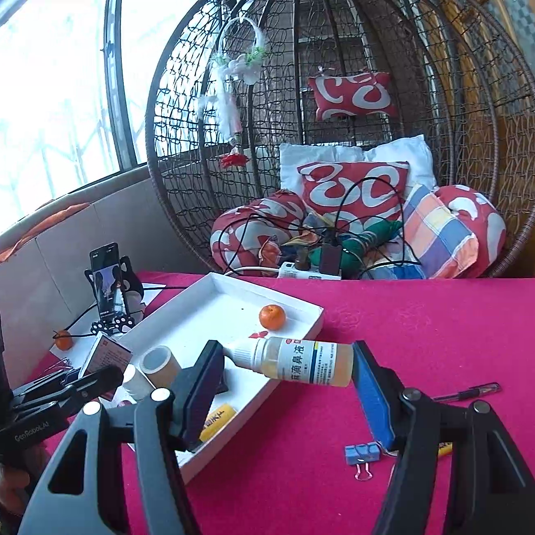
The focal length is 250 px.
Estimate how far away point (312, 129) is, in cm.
90.4
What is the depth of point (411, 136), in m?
0.766
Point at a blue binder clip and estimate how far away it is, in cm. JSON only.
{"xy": [362, 453], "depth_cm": 19.3}
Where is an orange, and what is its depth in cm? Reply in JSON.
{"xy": [271, 317], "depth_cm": 37.3}
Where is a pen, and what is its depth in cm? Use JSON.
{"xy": [466, 394], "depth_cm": 21.6}
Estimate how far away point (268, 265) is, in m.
0.554
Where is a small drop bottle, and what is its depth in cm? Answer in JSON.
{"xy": [301, 362], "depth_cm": 10.9}
